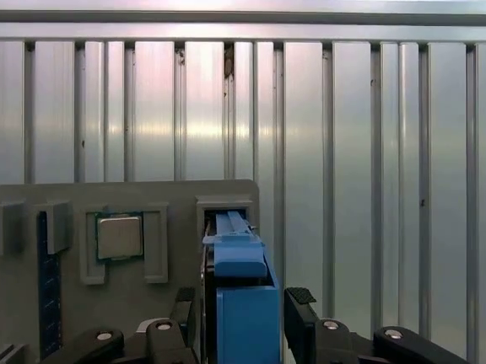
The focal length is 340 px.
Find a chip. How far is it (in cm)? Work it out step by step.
Position in the image: (120, 236)
Edges: (97, 237), (142, 237)
Size in the image = 142 − 97 = 45 px
Physical size ≈ 3.2 cm
Depth = focal length × physical size ÷ size in the image = 340 × 3.2 ÷ 45 = 24.2 cm
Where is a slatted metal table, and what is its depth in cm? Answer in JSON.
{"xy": [357, 135], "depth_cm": 27.2}
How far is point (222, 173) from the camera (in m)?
0.268
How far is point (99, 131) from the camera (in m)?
0.268
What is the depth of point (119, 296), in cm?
25.7
